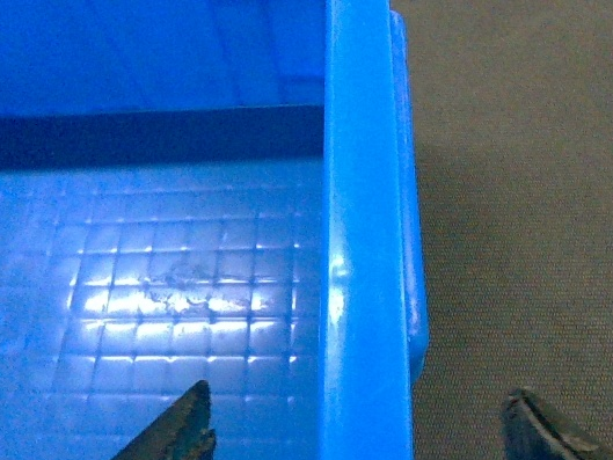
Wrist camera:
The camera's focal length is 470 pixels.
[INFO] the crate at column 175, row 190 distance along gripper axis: 206 mm
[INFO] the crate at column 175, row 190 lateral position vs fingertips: 99 mm to the left
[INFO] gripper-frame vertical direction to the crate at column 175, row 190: down
